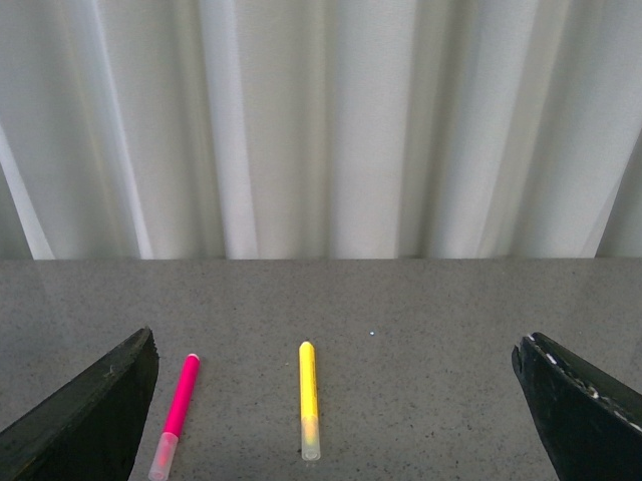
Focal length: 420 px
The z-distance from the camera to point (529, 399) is 10 cm.
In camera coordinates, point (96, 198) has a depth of 62 cm.
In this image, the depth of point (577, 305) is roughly 54 cm.
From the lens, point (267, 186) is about 59 cm away.
